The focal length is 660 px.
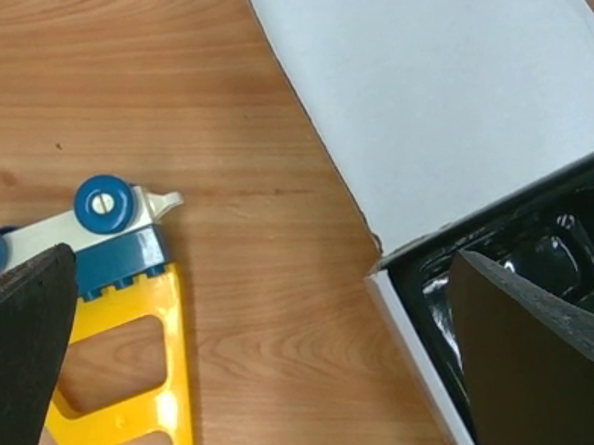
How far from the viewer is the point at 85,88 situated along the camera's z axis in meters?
0.360

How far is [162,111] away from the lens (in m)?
0.358

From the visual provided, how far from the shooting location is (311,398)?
335 mm

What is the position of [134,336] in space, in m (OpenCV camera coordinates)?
(-0.085, 0.059, 0.339)

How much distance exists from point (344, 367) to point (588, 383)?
25.3 centimetres

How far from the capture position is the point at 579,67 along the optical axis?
0.982 feet

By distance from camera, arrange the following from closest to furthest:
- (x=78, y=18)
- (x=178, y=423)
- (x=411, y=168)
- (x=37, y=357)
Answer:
1. (x=37, y=357)
2. (x=411, y=168)
3. (x=178, y=423)
4. (x=78, y=18)

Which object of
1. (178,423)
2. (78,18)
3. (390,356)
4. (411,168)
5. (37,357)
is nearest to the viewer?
(37,357)

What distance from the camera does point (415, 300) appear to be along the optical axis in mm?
292

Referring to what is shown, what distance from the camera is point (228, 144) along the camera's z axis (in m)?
0.355

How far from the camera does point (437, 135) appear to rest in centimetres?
29.4

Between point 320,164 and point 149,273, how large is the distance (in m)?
0.110

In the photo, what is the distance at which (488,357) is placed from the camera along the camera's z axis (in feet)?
0.418

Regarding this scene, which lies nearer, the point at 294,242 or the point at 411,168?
the point at 411,168

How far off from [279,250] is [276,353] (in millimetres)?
53

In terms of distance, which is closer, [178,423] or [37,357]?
[37,357]

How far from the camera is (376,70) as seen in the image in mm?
301

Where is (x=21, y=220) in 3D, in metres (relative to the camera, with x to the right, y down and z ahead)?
(-0.149, -0.001, 0.348)

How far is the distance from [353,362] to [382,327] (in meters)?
0.023

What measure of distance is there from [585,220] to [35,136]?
0.942 ft

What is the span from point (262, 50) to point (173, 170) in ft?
0.275

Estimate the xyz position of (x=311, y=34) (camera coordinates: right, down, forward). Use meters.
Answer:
(0.006, -0.089, 0.305)

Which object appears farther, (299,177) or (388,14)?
(299,177)
